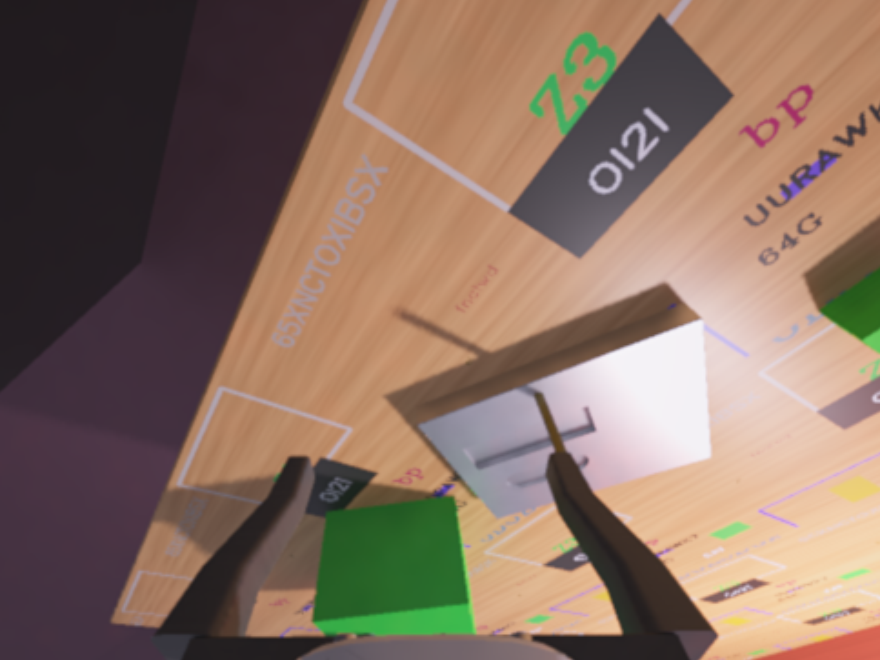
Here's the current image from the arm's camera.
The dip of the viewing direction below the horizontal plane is 51°.
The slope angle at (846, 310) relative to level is 90°.
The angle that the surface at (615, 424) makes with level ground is 0°.
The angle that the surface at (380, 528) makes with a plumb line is 0°.
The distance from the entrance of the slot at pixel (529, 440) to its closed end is 0.5cm.
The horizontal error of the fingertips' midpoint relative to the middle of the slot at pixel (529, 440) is 12.6cm.
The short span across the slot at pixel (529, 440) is 3.0cm.
